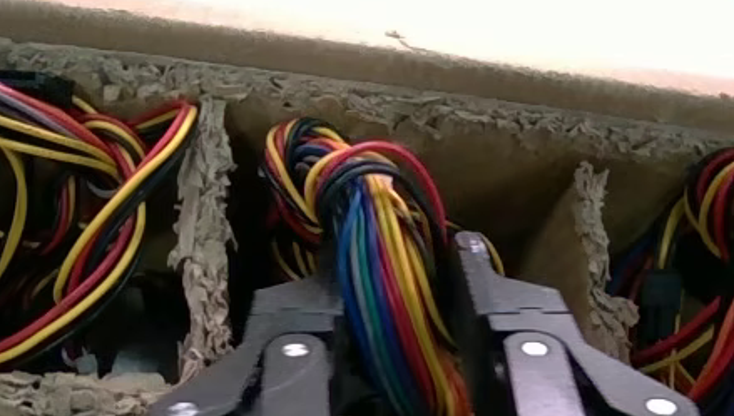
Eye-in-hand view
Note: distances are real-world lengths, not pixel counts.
| range the spot at pixel x=168, y=355 to the spot at pixel x=263, y=209 | 0.048m. |
| the spot at pixel x=263, y=209 depth from viewpoint | 0.191m. |
| direct distance the spot at pixel x=644, y=281–the spot at pixel x=87, y=174 | 0.146m. |
| line length the spot at pixel x=61, y=248 to the spot at pixel x=427, y=50 | 0.107m. |
| front-most of the spot at pixel x=61, y=248, the spot at pixel x=168, y=355 | The spot at pixel x=168, y=355. |
| the spot at pixel x=427, y=50 depth (from camera) | 0.183m. |
